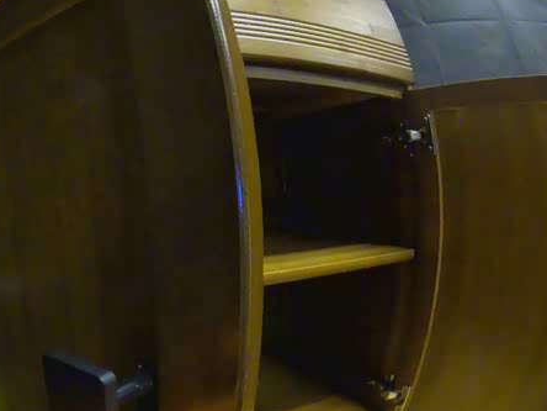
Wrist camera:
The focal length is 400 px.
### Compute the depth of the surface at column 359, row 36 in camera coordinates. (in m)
0.437 metres

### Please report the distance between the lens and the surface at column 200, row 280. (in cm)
11.6 centimetres

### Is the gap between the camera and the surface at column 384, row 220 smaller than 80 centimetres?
yes

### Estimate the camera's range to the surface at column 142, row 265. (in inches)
5.0 inches

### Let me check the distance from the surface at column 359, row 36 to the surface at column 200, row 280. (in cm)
43.3 centimetres

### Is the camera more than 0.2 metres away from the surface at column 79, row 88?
no

